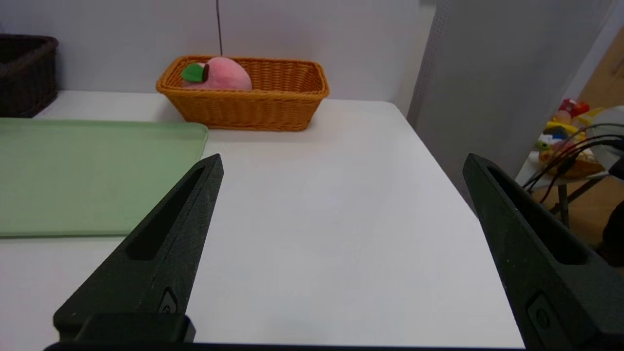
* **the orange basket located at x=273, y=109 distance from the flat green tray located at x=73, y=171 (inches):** 12.3
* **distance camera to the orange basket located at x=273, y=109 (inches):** 21.8
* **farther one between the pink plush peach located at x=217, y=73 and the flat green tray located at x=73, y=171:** pink plush peach
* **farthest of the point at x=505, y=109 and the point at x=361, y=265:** point at x=505, y=109
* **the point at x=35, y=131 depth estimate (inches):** 20.5
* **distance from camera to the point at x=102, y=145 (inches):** 19.8
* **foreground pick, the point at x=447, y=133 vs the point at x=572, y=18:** point at x=572, y=18
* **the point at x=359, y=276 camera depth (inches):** 13.8
